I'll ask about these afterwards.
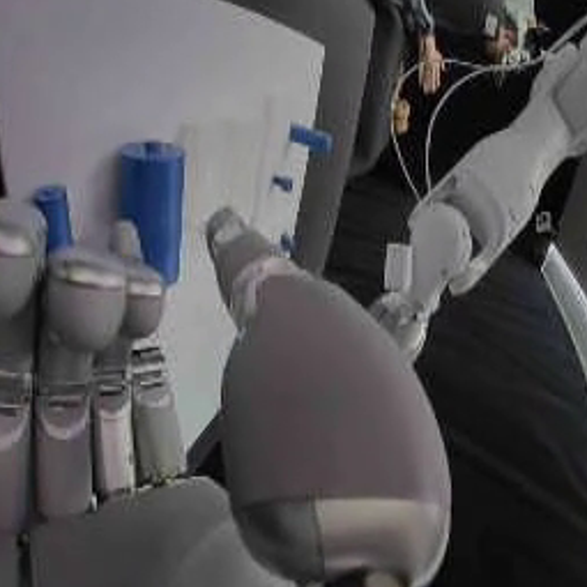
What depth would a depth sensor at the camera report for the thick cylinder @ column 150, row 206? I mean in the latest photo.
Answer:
I'd say 13.8 cm.
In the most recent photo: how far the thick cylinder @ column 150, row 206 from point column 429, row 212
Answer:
I get 36.1 cm.
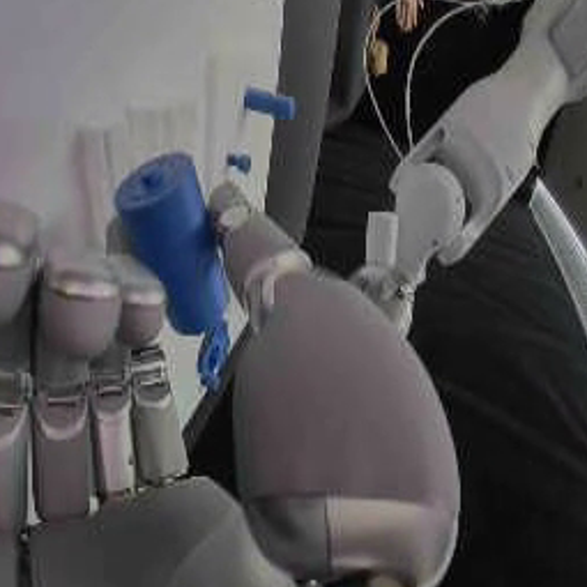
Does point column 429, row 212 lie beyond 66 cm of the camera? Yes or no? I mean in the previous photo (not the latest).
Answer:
No.
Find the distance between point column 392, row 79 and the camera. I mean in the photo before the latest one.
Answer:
Depth: 131.6 cm.
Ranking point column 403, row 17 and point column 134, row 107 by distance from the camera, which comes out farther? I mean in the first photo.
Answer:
Point column 403, row 17, by depth.
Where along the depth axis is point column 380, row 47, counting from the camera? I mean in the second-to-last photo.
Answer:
Point column 380, row 47 sits about 124.4 cm away.
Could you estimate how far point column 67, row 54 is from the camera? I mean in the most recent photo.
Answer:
That's 9.2 cm.
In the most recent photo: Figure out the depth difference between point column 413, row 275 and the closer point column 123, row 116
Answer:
Looks like 21.7 cm.
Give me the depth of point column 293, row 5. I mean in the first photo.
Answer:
Looks like 25.7 cm.
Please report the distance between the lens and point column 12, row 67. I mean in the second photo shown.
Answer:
Maybe 7.1 cm.
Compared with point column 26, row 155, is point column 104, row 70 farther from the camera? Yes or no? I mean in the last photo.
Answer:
Yes.
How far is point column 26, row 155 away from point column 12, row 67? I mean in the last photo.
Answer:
Around 3.1 cm, point to point.
